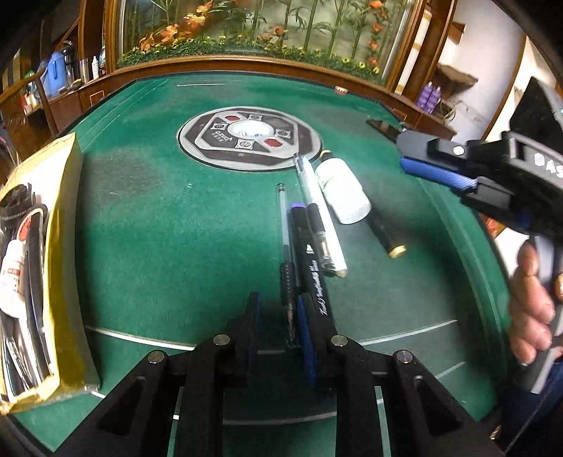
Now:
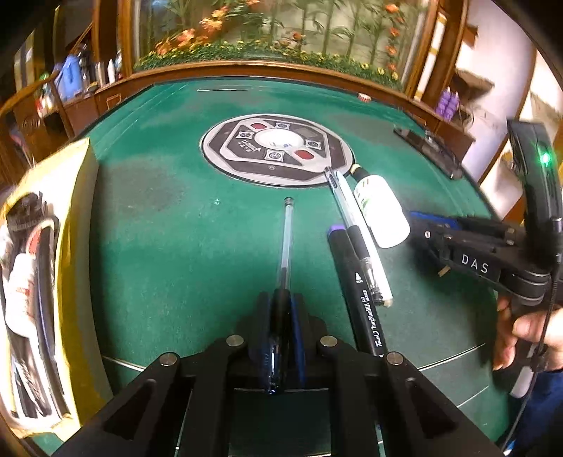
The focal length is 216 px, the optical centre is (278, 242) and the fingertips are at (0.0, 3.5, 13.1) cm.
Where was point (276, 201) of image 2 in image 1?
[245, 184]
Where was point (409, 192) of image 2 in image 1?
[377, 177]
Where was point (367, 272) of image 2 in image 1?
[321, 245]
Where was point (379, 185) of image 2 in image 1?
[340, 166]
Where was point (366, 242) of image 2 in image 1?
[323, 218]
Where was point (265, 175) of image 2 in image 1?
[235, 162]
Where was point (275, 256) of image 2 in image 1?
[241, 233]
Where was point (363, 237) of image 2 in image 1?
[320, 214]
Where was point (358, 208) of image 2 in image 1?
[319, 188]
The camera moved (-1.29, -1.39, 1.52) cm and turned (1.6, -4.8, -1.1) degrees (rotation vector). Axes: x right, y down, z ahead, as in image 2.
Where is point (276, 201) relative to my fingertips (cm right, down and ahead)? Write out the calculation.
Same point in image 1: (245, 184)
Lens distortion: too large to triangulate
Estimated depth ≈ 18.5 cm
Right of the camera = (x - centre x) * depth / focal length = (276 - 278) * 18.5 / 216 = -0.2 cm
Down from the camera = (y - centre y) * depth / focal length = (201 - 242) * 18.5 / 216 = -3.5 cm
Offset = (right, down, depth) - fingertips = (-0.2, -3.5, 18.5) - (0.0, 3.5, 13.1) = (-0.2, -7.0, 5.4) cm
Would closing now pinch that exact spot? no
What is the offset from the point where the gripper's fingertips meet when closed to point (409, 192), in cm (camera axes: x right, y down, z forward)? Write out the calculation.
Same point in image 1: (377, 177)
Lens distortion: too large to triangulate
Estimated depth ≈ 22.8 cm
Right of the camera ≈ 16.4 cm
Down from the camera ≈ -6.3 cm
Offset = (right, down, depth) - fingertips = (16.4, -6.3, 22.8) - (0.0, 3.5, 13.1) = (16.4, -9.8, 9.7) cm
Would closing now pinch that exact spot? no
